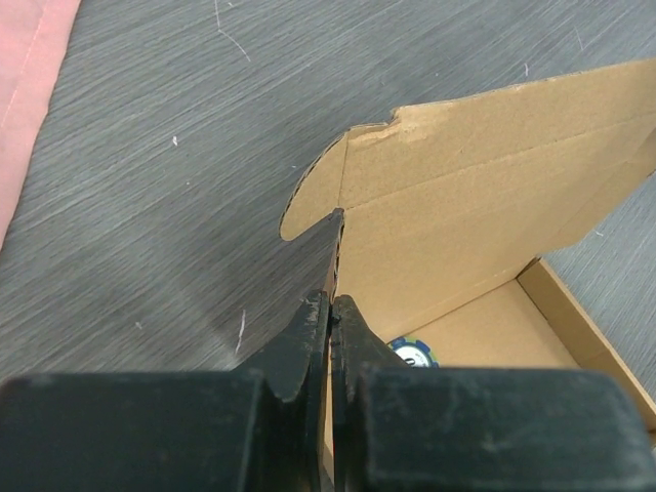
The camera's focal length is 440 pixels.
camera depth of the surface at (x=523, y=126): 16 cm
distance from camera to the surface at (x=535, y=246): 28 cm
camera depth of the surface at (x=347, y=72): 33 cm
